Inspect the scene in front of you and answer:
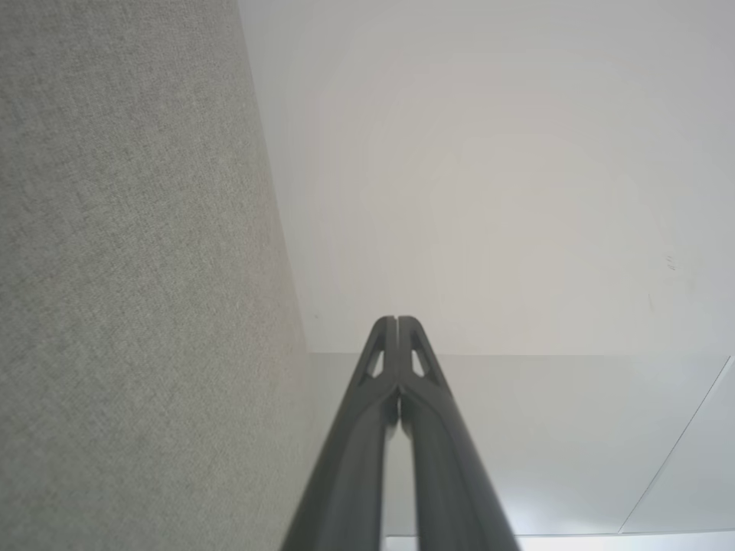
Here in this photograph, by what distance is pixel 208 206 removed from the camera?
0.24 m

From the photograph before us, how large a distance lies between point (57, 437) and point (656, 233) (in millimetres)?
515

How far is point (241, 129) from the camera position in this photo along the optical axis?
0.30 m

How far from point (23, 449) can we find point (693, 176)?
52.9cm

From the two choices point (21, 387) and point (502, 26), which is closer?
point (21, 387)

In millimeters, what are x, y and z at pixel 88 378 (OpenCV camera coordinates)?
(-111, 41, 157)

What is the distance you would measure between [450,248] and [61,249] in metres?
0.37

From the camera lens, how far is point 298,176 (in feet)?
1.36

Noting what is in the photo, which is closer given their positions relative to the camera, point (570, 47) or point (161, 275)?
point (161, 275)

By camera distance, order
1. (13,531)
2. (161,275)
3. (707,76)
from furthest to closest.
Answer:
(707,76) → (161,275) → (13,531)

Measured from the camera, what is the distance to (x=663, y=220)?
0.38m

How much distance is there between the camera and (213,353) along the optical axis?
0.816ft

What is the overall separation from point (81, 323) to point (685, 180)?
0.50 meters

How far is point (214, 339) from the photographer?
24.8 cm

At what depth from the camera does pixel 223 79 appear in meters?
0.27

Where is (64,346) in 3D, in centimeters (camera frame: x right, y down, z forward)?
(-11.3, 2.6, 14.6)

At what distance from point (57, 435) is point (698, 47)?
0.50 metres

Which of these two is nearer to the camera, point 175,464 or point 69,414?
point 69,414

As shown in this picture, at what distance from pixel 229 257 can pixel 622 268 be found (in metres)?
0.43

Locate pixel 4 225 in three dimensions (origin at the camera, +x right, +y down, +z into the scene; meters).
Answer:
(-0.116, -0.016, 0.125)

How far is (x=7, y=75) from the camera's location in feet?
0.40

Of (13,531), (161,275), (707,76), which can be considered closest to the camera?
(13,531)

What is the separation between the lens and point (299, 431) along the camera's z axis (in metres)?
0.43
